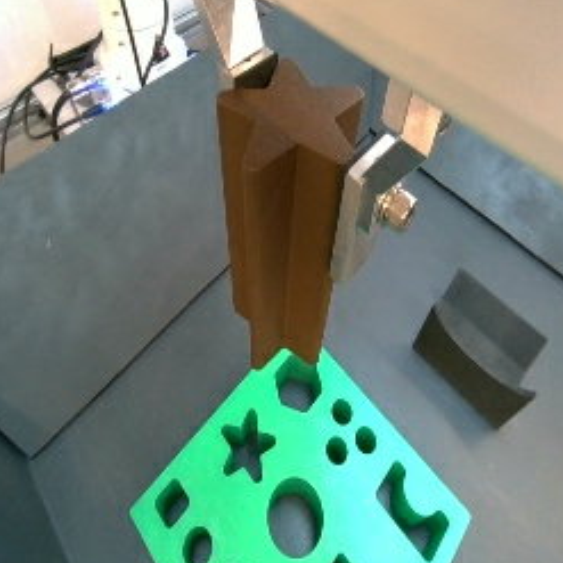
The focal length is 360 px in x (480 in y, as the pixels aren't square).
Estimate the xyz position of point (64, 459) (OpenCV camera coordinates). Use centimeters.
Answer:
(-24.7, 15.2, 39.7)

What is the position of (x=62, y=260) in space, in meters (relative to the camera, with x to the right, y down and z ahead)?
(-0.242, -0.017, 0.387)

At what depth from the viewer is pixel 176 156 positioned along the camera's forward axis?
467 mm

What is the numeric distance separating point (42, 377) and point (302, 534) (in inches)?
12.28

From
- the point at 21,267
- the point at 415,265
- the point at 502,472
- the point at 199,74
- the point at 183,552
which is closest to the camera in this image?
the point at 183,552

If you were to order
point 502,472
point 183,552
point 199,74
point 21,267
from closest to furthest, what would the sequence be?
point 183,552
point 21,267
point 502,472
point 199,74

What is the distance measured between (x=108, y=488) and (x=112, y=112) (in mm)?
322

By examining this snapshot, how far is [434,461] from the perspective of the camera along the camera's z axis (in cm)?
41.3

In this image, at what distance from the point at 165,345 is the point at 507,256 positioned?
516mm

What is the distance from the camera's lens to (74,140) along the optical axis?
0.38m

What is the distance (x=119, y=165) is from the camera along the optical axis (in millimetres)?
422

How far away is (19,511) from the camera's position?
335mm

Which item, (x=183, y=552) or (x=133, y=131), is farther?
(x=133, y=131)

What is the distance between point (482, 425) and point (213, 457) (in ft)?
1.05

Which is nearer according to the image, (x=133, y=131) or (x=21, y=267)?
(x=21, y=267)

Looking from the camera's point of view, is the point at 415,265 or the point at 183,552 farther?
the point at 415,265

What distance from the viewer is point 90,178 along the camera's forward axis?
398 mm

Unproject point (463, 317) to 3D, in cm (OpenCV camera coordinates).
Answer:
(25.1, 3.8, 49.4)

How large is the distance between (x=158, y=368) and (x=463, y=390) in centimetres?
38.3

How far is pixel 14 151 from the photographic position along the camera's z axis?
0.61 metres

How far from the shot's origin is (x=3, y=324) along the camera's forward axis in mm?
355

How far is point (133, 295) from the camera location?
447 millimetres

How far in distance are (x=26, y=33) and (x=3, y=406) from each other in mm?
560
